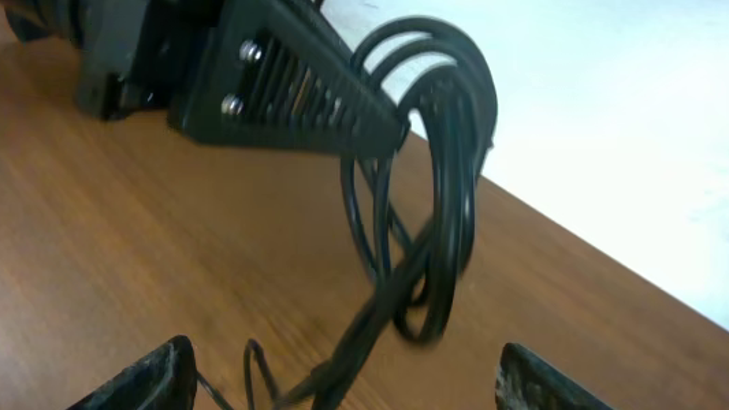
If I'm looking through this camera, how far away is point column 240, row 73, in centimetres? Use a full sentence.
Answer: Point column 240, row 73 appears at a camera distance of 16.1 cm.
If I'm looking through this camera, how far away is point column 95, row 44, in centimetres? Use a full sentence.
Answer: Point column 95, row 44 appears at a camera distance of 14.1 cm.
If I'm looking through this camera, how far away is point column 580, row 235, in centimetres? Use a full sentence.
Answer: Point column 580, row 235 appears at a camera distance of 65.4 cm.
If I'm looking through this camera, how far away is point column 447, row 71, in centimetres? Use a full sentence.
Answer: Point column 447, row 71 appears at a camera distance of 15.0 cm.
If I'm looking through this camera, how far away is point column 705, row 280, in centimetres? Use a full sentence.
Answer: Point column 705, row 280 appears at a camera distance of 56.4 cm.
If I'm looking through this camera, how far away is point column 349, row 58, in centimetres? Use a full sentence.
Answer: Point column 349, row 58 appears at a camera distance of 17.1 cm.
